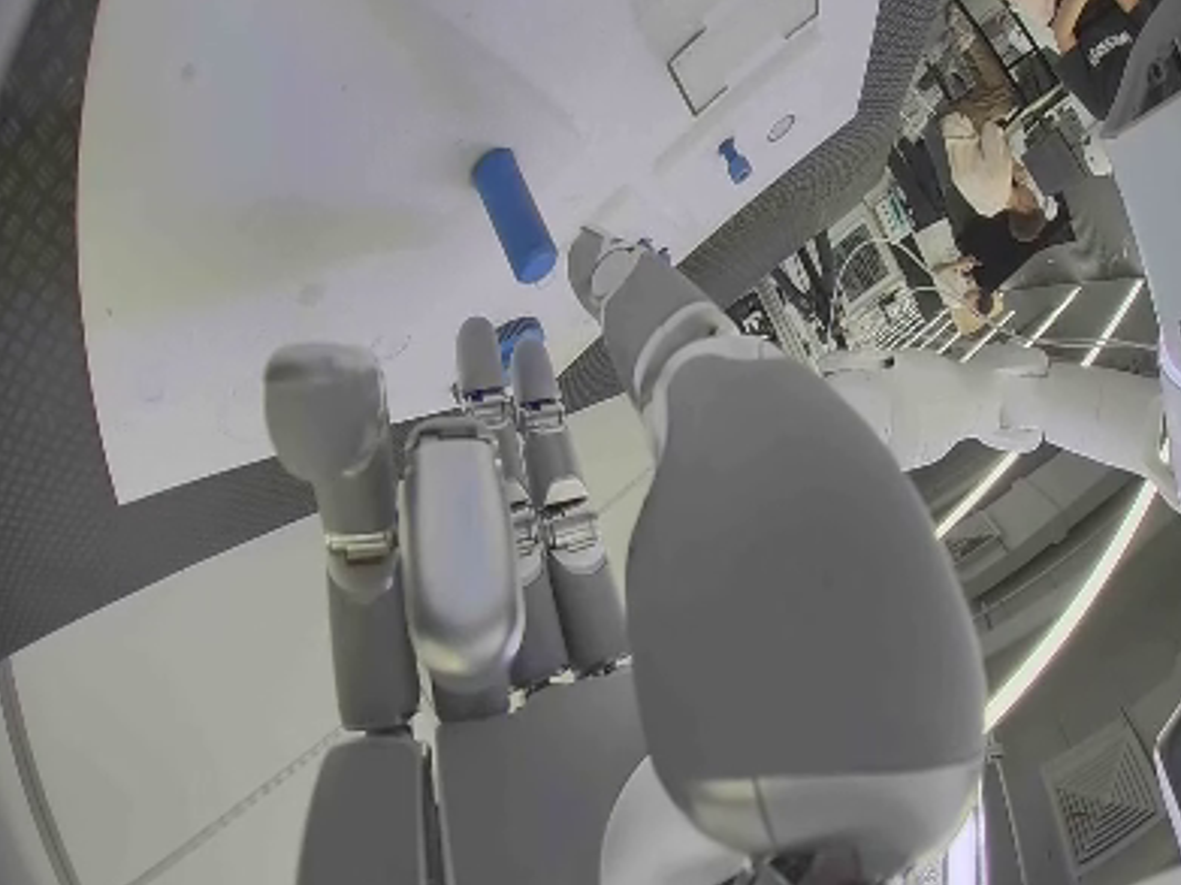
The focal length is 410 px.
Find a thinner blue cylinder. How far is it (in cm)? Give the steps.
Location: (499, 182)
Endpoints: (486, 152), (542, 276)
Span in pixels = √((542 − 486)² + (276 − 152)²) = 136 px
Actual span ≈ 4.6 cm
Distance = focal length × actual span / span in pixels = 410 × 4.6 / 136 = 13.9 cm
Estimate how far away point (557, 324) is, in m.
0.31
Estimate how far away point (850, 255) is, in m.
2.31
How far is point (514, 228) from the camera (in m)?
0.13
